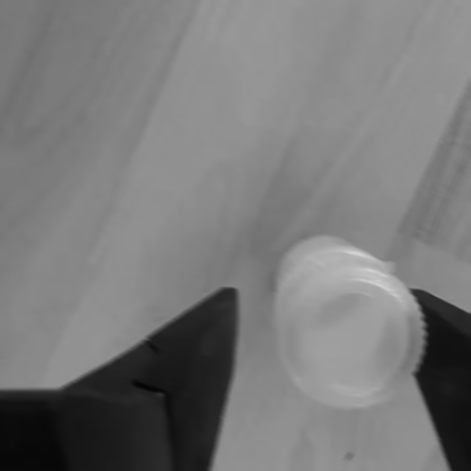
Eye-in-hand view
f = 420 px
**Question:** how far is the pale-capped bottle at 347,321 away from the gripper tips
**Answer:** 16 millimeters

